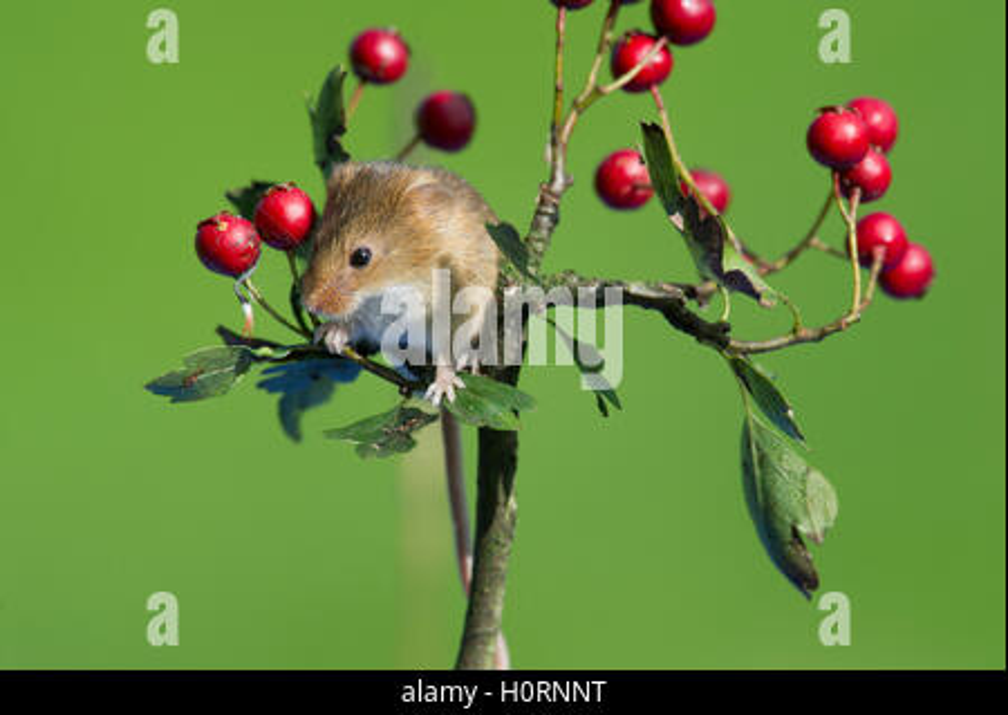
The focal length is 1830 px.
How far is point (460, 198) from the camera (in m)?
0.339
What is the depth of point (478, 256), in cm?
33.3
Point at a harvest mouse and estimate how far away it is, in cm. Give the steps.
Pixel: (402, 258)
Edge pixels: (359, 164), (458, 386)
Apparent size = √((458 - 359)² + (386 - 164)²) = 243 px
Real size ≈ 4.4 cm
Distance from the camera = focal length × real size / apparent size = 1830 × 4.4 / 243 = 33.1 cm
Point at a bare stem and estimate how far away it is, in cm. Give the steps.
Pixel: (491, 545)
Edge pixels: (478, 669), (509, 368)
Apparent size = √((509 - 478)² + (669 - 368)²) = 303 px
Real size ≈ 4.8 cm
Distance from the camera = focal length × real size / apparent size = 1830 × 4.8 / 303 = 29.0 cm
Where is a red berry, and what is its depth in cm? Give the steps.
Pixel: (227, 245)
Edge pixels: (200, 223), (254, 265)
Apparent size = √((254 - 200)² + (265 - 223)²) = 68 px
Real size ≈ 1.0 cm
Distance from the camera = focal length × real size / apparent size = 1830 × 1.0 / 68 = 26.9 cm
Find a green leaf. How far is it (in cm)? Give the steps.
Pixel: (785, 500)
Edge pixels: (751, 413), (814, 590)
Apparent size = √((814 - 751)² + (590 - 413)²) = 188 px
Real size ≈ 2.8 cm
Distance from the camera = focal length × real size / apparent size = 1830 × 2.8 / 188 = 27.3 cm
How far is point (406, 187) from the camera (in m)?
0.331
